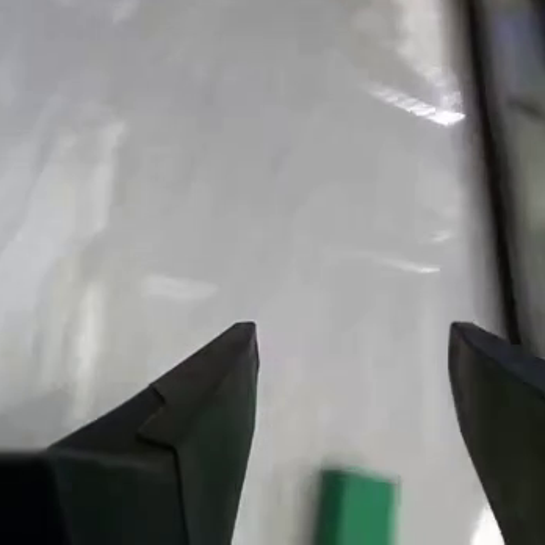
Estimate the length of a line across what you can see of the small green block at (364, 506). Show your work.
Real size ≈ 3.3 cm
Edges: (317, 506), (397, 506)
Size in the image = 397 - 317 = 80 px
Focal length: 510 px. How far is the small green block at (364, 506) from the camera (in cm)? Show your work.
Depth = focal length × real size / size in the image = 510 × 3.3 / 80 = 21.0 cm
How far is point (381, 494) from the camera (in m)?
0.21
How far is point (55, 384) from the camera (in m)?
0.16
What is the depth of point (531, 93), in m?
2.40
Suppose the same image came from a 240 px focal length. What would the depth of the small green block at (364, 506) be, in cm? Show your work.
Depth = focal length × real size / size in the image = 240 × 3.3 / 80 = 9.9 cm
